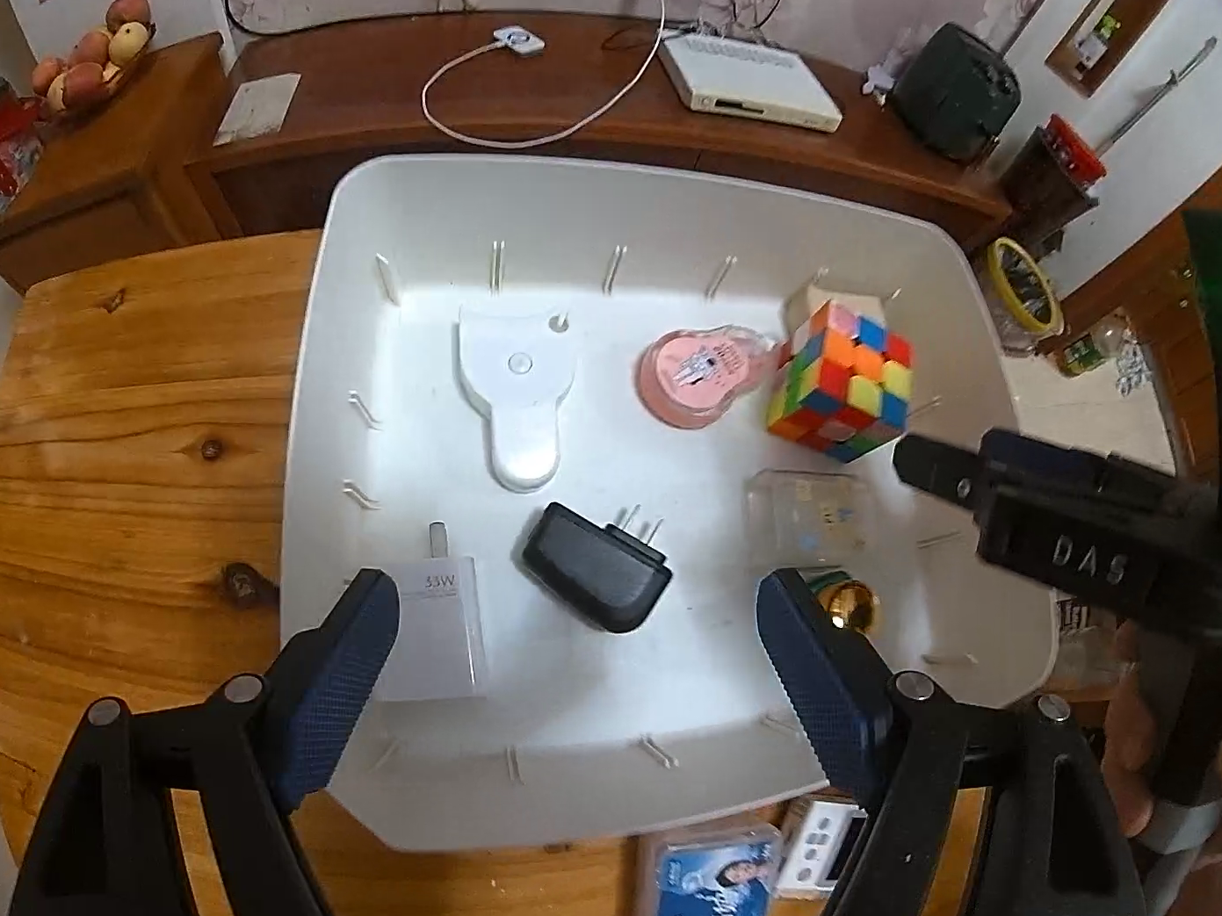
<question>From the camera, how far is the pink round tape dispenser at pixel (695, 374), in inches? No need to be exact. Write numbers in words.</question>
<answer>ten inches</answer>
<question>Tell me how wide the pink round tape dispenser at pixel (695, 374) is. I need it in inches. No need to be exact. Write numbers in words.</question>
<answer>two inches</answer>
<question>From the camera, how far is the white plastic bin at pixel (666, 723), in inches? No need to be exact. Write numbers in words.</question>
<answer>eight inches</answer>
